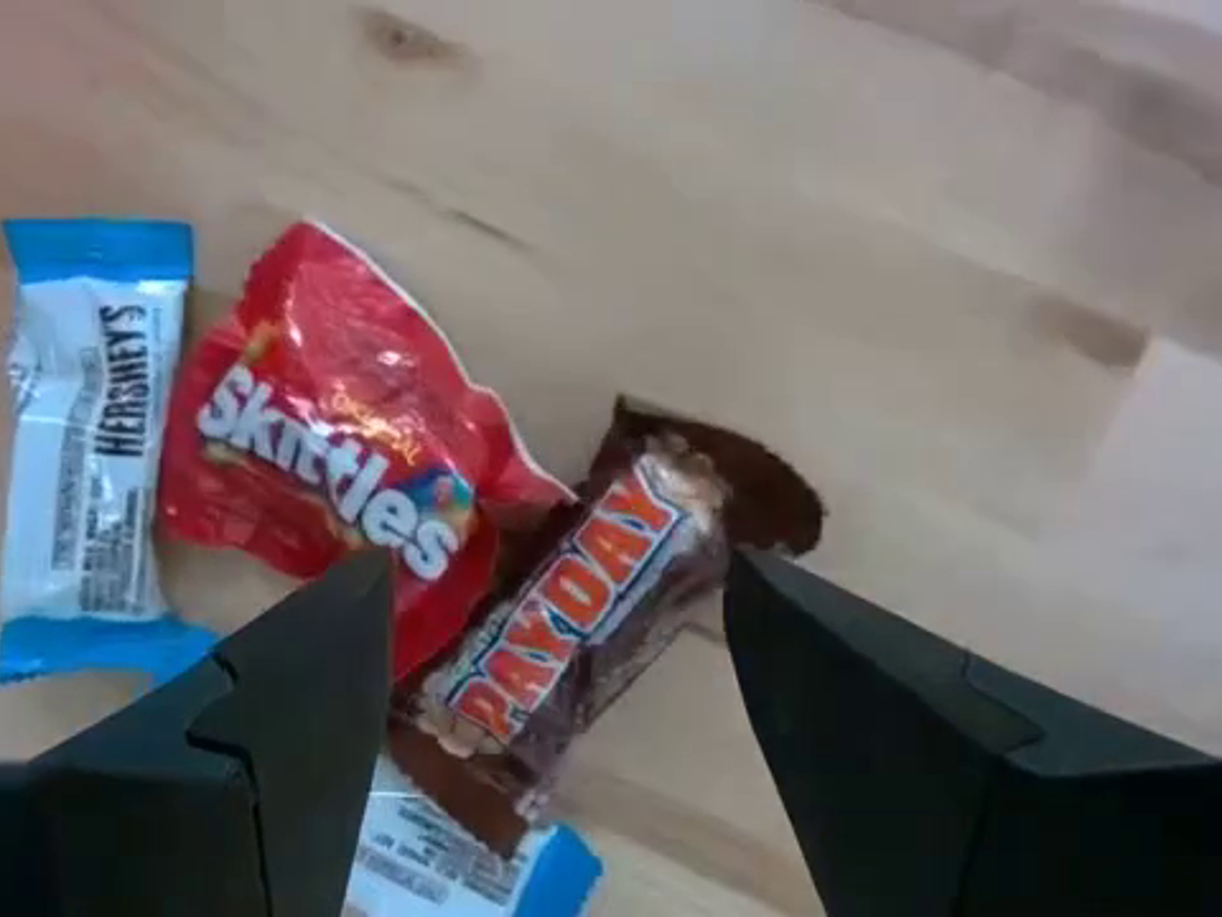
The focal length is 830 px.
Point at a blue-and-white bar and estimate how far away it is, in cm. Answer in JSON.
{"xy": [90, 447], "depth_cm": 15.7}
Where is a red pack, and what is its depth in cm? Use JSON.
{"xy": [342, 485], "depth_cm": 14.9}
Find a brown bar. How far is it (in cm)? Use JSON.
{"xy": [571, 612], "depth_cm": 14.6}
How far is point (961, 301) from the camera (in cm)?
15.7
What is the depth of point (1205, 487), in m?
0.154
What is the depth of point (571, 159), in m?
0.164
